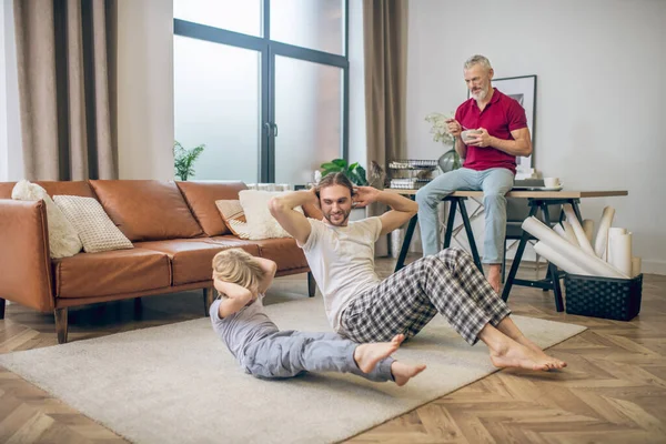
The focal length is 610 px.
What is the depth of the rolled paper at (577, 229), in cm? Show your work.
Edges: (564, 204), (591, 255)
Real span ≈ 33.4 cm
Span in the image = √((591 - 564)² + (255 - 204)²) = 58 px
Depth = focal length · real span / span in the image = 610 · 33.4 / 58 = 351.3 cm
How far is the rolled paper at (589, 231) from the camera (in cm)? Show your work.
Edges: (591, 219), (591, 243)
Real span ≈ 14.9 cm
Span in the image = 243 - 219 = 24 px
Depth = focal length · real span / span in the image = 610 · 14.9 / 24 = 378.7 cm
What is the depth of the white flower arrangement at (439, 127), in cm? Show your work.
Edges: (439, 113), (440, 143)
Real span ≈ 26.8 cm
Span in the image = √((440 - 439)² + (143 - 113)²) = 30 px
Depth = focal length · real span / span in the image = 610 · 26.8 / 30 = 544.9 cm
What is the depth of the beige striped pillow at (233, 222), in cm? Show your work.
Edges: (226, 199), (242, 239)
Real span ≈ 27.6 cm
Span in the image = √((242 - 226)² + (239 - 199)²) = 43 px
Depth = focal length · real span / span in the image = 610 · 27.6 / 43 = 391.5 cm
